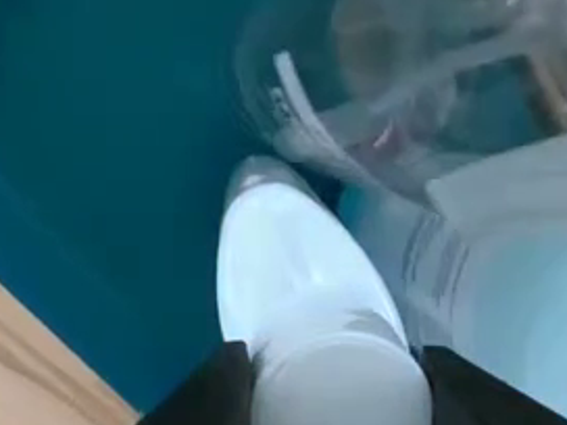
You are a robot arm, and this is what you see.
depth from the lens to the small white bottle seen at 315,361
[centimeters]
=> 9.1 centimeters
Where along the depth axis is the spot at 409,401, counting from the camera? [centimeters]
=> 9.1 centimeters
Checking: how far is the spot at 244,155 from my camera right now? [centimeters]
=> 29.5 centimeters
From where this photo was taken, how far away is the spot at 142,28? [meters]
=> 0.279 meters
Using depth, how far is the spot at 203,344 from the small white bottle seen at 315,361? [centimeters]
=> 22.1 centimeters
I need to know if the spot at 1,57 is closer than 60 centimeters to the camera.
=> yes
